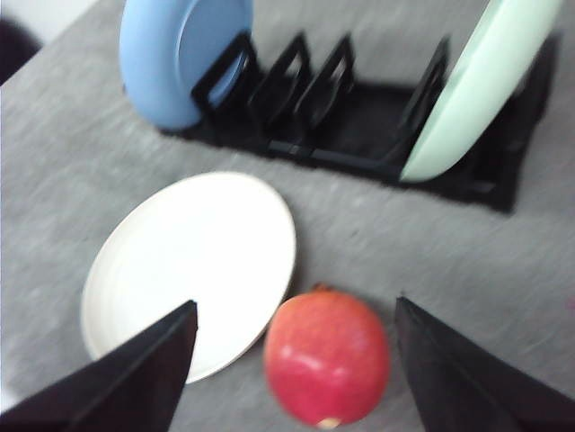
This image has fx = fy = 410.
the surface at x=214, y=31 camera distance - 15.6 inches
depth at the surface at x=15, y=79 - 29.4 inches
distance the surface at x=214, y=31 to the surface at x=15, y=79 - 22.2 inches
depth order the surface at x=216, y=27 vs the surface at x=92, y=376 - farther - the surface at x=216, y=27
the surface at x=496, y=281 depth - 11.3 inches
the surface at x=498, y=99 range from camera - 8.5 inches
